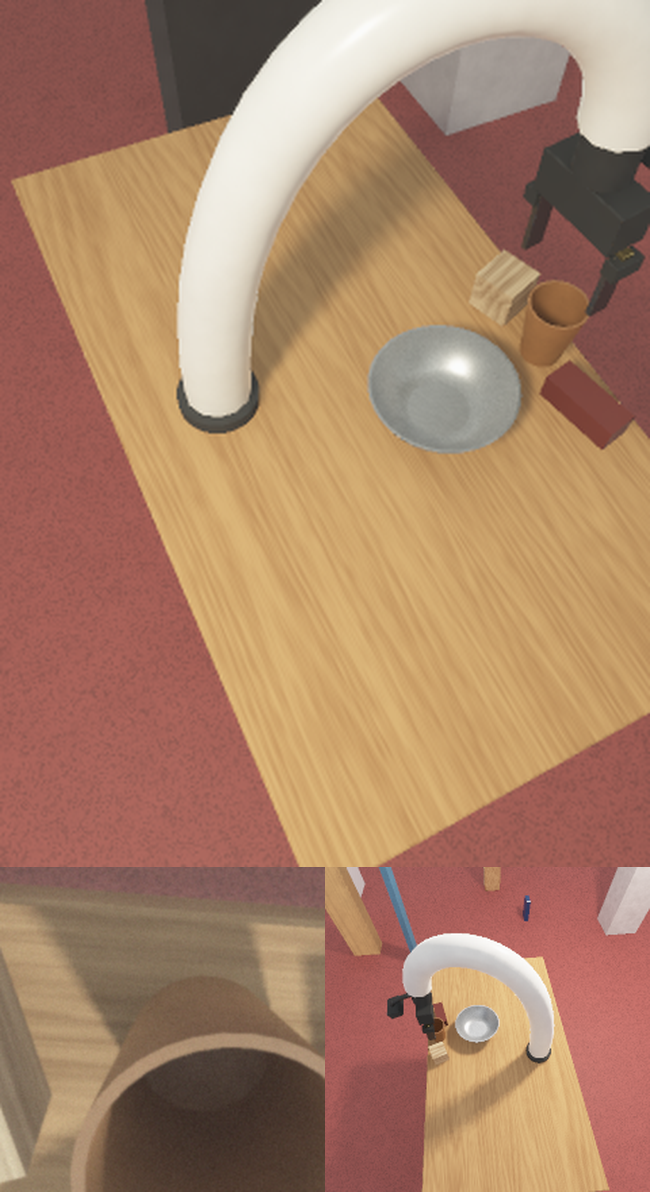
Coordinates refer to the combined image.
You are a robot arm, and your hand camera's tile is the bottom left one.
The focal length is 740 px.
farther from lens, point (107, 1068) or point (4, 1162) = point (107, 1068)
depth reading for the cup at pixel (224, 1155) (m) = 0.218
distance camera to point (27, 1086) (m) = 0.217
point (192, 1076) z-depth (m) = 0.238
